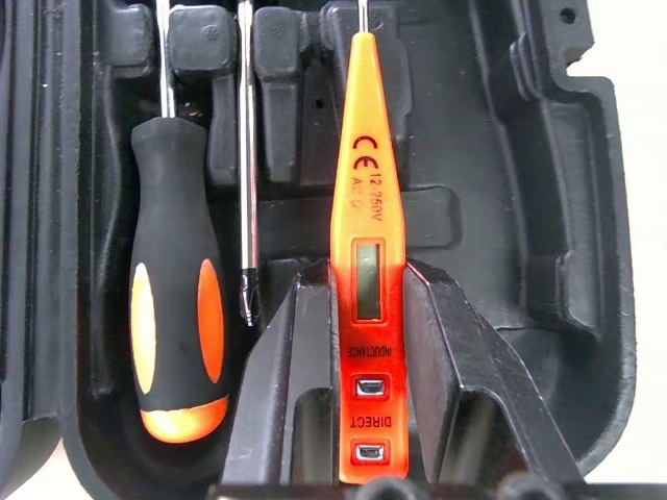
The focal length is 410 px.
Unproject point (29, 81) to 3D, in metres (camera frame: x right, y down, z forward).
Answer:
(-0.078, -0.043, 0.104)

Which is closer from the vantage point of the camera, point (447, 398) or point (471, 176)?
point (447, 398)

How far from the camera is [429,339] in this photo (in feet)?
0.229

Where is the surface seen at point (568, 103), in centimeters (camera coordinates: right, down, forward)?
(6.4, -4.0, 11.2)

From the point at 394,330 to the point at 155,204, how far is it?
0.068 m

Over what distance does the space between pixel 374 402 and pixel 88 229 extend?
8.2cm

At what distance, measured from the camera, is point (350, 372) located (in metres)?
0.091

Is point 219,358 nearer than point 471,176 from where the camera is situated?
Yes

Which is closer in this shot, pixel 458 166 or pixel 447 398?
pixel 447 398

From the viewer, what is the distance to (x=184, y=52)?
4.42 inches

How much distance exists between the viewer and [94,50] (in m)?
0.111

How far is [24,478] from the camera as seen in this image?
0.343 ft

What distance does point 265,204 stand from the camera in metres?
0.121

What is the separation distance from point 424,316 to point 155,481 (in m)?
0.079

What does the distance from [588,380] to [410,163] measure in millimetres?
78

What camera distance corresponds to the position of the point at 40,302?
0.099m

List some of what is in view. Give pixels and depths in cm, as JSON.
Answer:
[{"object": "slim orange screwdriver", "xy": [364, 271], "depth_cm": 9.1}]

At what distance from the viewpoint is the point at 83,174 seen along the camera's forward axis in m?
0.104
